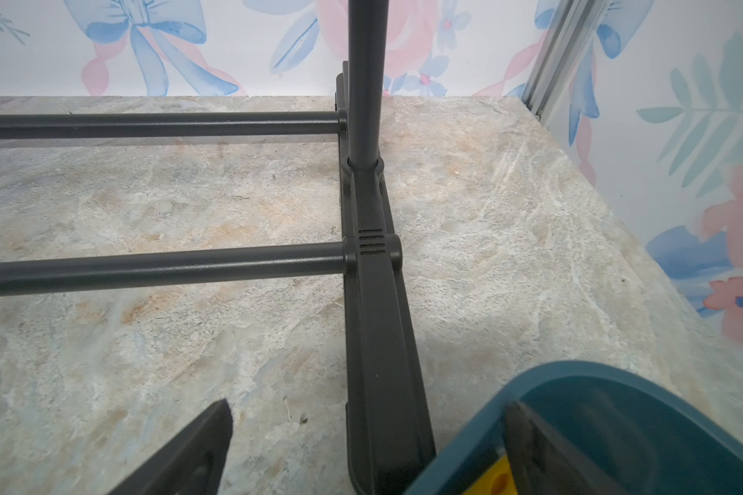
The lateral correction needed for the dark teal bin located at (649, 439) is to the right.
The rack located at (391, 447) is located 2 cm from the end effector's fingertips.
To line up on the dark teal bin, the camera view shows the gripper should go down.
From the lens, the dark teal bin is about 11 cm away.
